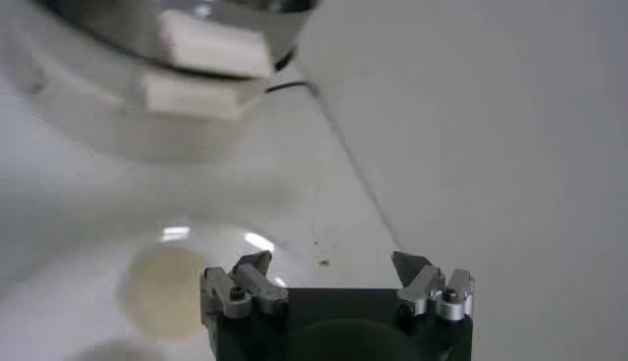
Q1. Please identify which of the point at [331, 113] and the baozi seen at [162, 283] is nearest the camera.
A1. The baozi seen at [162, 283]

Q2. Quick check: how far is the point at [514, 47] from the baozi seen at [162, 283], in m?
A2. 0.472m

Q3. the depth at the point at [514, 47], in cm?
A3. 38.8cm

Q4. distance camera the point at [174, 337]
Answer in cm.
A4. 28.3cm

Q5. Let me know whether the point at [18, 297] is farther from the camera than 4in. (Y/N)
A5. Y

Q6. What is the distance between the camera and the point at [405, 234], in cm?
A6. 48.6cm

